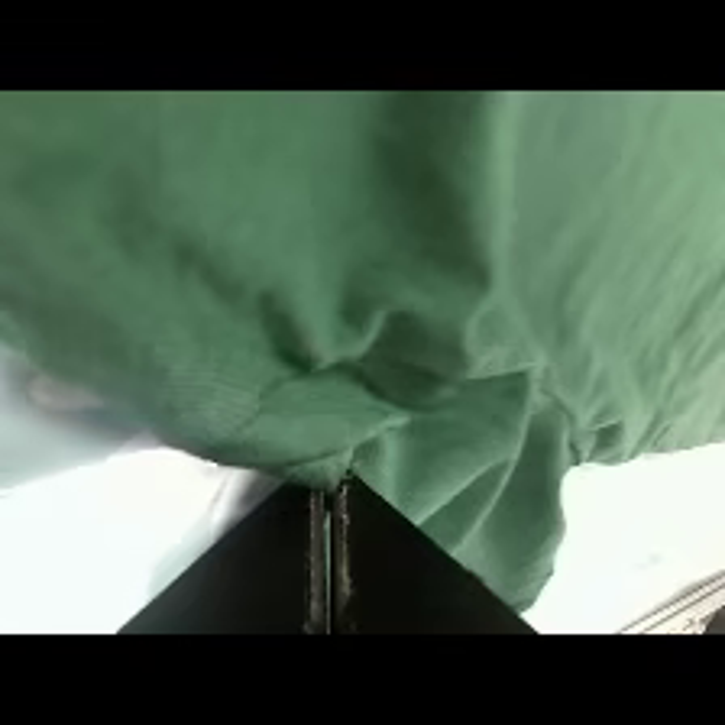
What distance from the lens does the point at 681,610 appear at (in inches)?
21.17
